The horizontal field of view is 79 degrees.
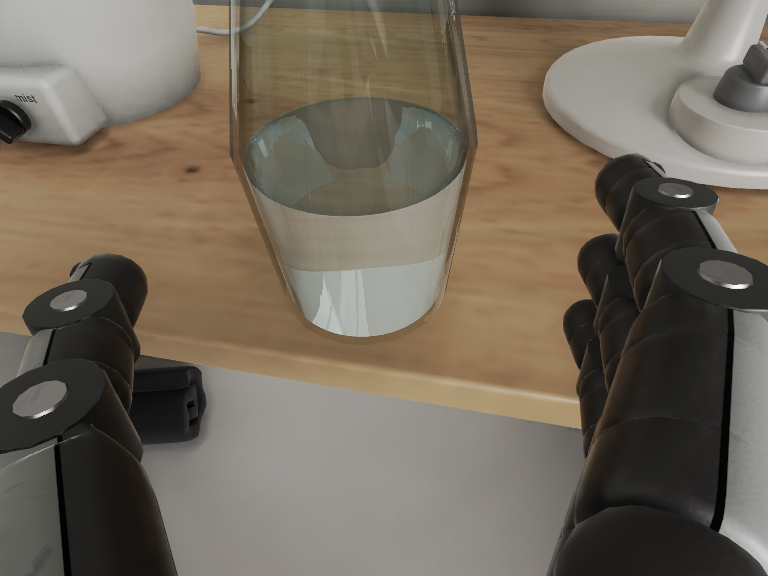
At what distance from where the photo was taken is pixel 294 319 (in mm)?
218

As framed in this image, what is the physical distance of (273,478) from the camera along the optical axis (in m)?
0.348

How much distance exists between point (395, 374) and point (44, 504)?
14.2 cm

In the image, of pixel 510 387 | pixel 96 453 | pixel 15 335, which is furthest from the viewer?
pixel 15 335

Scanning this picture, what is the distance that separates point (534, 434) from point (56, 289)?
0.340 meters

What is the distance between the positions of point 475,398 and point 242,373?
270 millimetres

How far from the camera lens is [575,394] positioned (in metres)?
0.188

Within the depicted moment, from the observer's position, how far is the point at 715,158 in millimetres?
271

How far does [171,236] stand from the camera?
0.261 meters

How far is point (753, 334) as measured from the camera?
0.200 feet

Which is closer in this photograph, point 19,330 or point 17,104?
point 19,330

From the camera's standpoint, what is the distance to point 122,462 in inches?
3.03

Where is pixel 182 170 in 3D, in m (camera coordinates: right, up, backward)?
(-0.132, 0.077, -0.306)

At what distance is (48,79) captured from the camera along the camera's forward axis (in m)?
0.293

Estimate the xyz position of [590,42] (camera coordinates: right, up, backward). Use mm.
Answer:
(192, 228, -436)

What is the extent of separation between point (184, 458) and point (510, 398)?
0.279 meters

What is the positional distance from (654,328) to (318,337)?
0.528 feet

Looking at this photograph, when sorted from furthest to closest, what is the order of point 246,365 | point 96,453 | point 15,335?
point 15,335 → point 246,365 → point 96,453

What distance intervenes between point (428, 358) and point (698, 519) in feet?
0.526

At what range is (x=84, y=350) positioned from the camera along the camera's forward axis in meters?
0.096

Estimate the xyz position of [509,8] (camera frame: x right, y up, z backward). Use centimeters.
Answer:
(13.3, 29.6, -49.6)

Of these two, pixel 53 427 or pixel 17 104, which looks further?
pixel 17 104

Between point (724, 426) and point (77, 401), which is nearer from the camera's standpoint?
point (724, 426)
